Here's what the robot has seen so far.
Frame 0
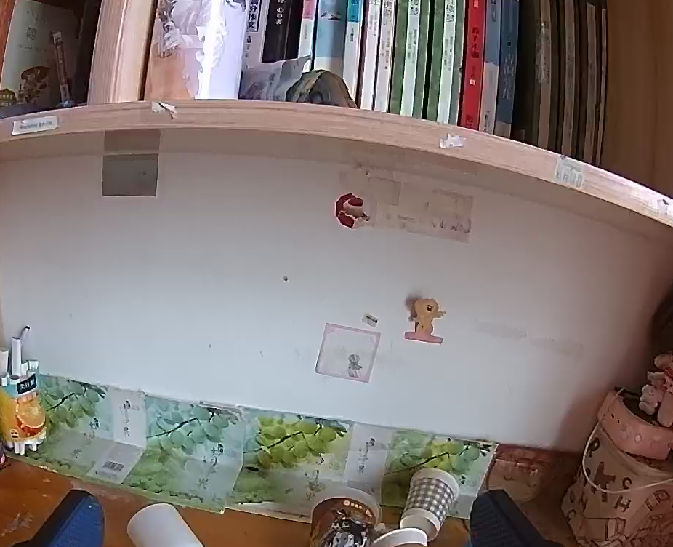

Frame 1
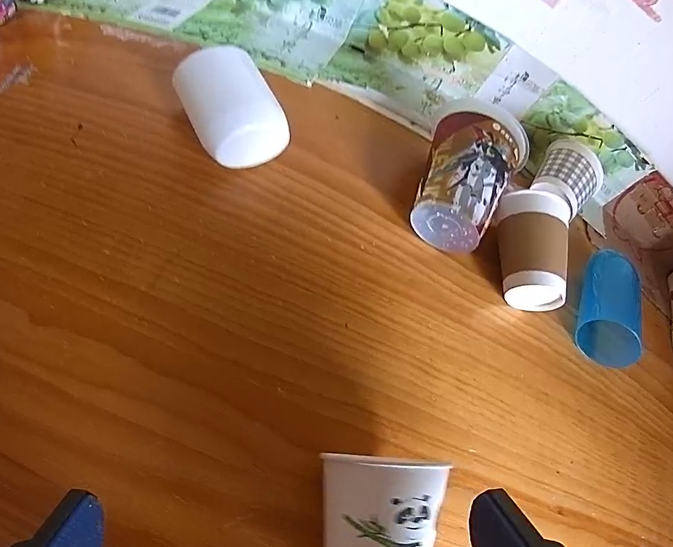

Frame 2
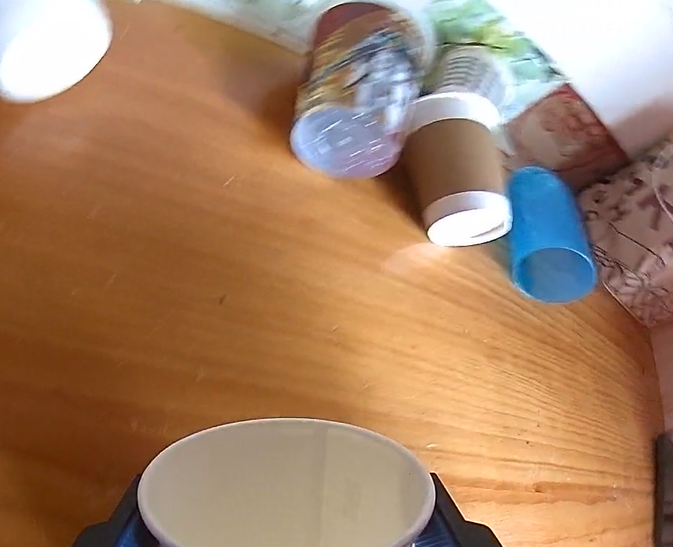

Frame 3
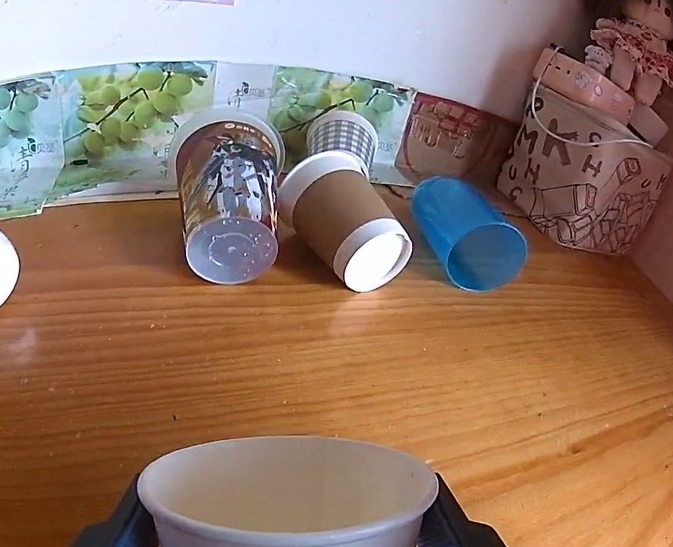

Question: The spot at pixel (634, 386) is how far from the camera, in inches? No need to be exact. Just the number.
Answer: 12

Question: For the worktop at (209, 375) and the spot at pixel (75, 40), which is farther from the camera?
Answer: spot at pixel (75, 40)

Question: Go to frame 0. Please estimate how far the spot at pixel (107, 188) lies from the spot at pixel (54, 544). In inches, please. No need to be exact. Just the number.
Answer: 21

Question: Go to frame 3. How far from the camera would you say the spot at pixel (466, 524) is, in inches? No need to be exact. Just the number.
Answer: 3

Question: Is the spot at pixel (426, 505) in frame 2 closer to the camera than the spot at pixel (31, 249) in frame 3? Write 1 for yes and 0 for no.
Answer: 1

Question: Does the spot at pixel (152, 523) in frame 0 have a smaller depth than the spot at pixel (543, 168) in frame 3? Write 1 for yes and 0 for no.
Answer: 1

